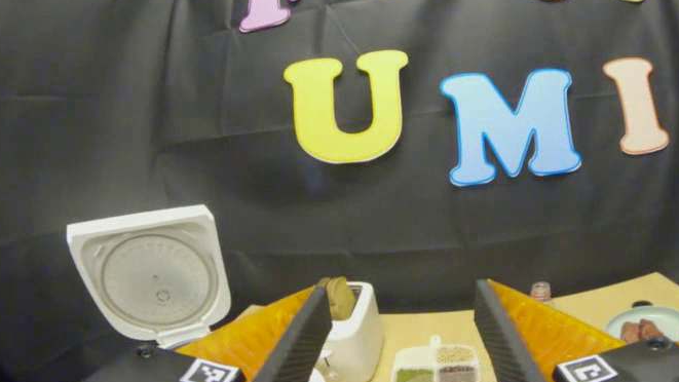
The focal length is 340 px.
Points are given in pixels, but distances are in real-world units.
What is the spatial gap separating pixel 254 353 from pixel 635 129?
3.346ft

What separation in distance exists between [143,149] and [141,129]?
0.074 m

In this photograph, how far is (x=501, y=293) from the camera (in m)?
0.129

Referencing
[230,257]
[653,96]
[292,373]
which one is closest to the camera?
[292,373]

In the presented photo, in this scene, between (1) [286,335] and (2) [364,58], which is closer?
(1) [286,335]

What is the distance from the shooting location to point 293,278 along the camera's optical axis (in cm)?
97.3

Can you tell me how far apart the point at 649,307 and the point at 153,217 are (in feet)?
3.412

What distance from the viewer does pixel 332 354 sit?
21.00 inches

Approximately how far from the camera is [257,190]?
3.145 ft

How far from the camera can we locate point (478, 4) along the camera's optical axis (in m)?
0.711

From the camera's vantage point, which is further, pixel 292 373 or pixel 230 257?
pixel 230 257

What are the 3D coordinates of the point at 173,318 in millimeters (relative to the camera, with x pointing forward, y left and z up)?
(499, 309, -269)

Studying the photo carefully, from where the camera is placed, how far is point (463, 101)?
2.511 feet

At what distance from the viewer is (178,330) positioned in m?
0.502

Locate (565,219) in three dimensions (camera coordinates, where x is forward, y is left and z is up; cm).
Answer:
(72.2, -59.2, -10.8)

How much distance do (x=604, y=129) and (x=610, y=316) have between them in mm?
572

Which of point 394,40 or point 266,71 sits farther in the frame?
point 266,71

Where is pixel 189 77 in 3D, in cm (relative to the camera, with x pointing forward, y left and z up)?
(98.3, 53.4, 41.3)

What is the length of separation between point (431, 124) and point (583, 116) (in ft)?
1.403

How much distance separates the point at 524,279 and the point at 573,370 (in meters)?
0.874

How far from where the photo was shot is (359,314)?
0.590m

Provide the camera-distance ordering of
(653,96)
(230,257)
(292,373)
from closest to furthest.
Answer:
(292,373) < (653,96) < (230,257)

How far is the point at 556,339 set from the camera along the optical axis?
84mm
